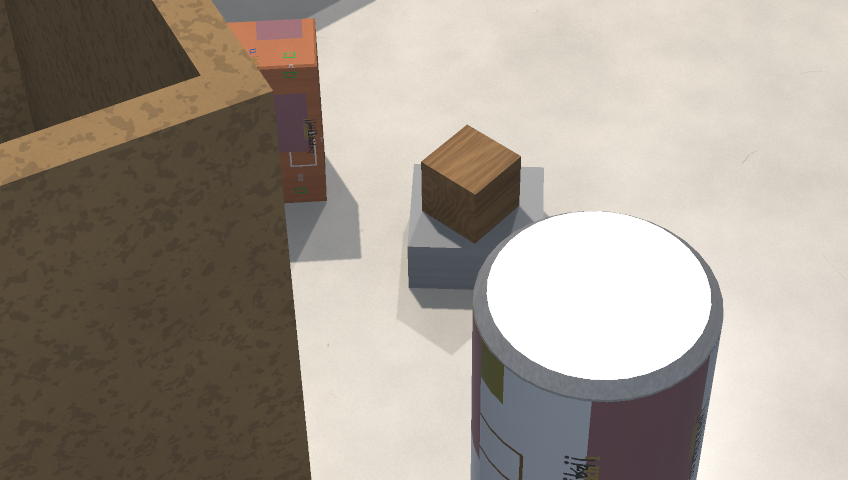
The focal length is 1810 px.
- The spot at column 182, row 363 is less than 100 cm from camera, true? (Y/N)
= Y.
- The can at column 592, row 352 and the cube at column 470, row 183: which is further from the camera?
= cube
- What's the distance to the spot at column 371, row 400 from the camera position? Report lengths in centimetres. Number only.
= 64.7
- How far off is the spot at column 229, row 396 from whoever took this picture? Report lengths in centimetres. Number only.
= 50.3
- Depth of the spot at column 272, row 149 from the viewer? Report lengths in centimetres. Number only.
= 44.6
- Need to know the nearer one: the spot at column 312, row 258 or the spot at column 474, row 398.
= spot at column 474, row 398
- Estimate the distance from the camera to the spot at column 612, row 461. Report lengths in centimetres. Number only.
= 53.4
